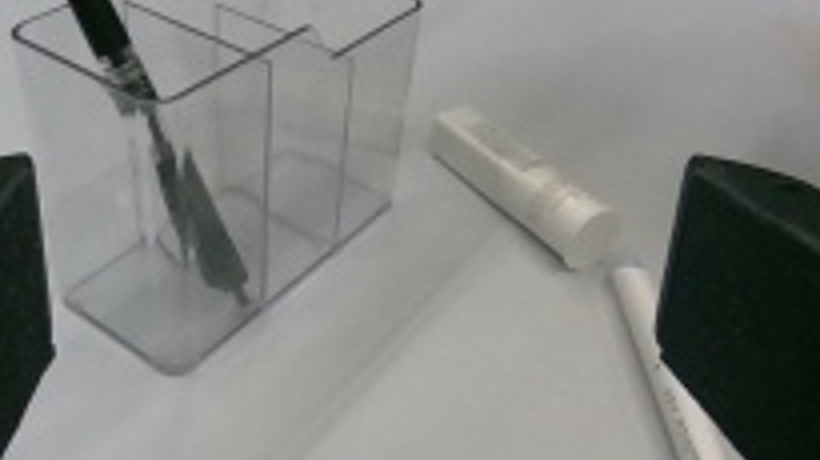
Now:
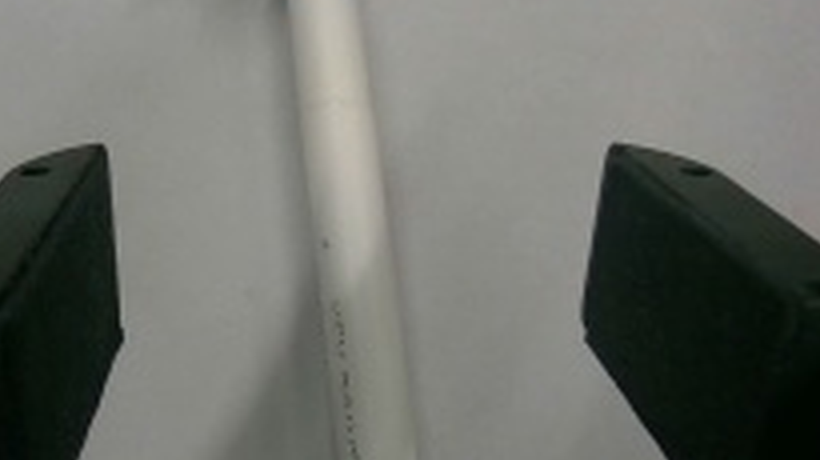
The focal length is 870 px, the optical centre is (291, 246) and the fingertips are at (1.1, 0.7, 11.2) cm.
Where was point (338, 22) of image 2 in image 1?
[646, 279]
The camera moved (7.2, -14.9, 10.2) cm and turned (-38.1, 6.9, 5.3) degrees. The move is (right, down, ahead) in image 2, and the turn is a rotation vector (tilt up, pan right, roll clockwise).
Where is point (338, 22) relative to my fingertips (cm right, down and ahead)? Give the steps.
In image 1: (646, 279)
Lens distortion: small
With the camera's turn undone = (646, 279) rotated by (38.1, -6.9, -5.3) degrees = (566, -409)
Shift in y = -409 − 22 = -431 px
Pixels from centre = -409 − 246 = -655 px
Depth = (focal length × move down − pixels from centre × move ahead) / shift = (870 × (-14.9) − (-655) × 10.2) / (-431) = (-12963 − (-6681)) / (-431) = -6282 / (-431) = 14.6 cm
Right of the camera = (x − centre x) × depth / focal length = (338 − 291) × 14.6 / 870 = 0.8 cm
Down from the camera = (y − centre y) × depth / focal length = (22 − 246) × 14.6 / 870 = -3.8 cm
From the fingertips = (right, down, depth) − fingertips = (0.8, -3.8, 14.6) − (1.1, 0.7, 11.2) = (-0.3, -4.5, 3.4) cm
If I closed now, would that point be between the fingertips? no
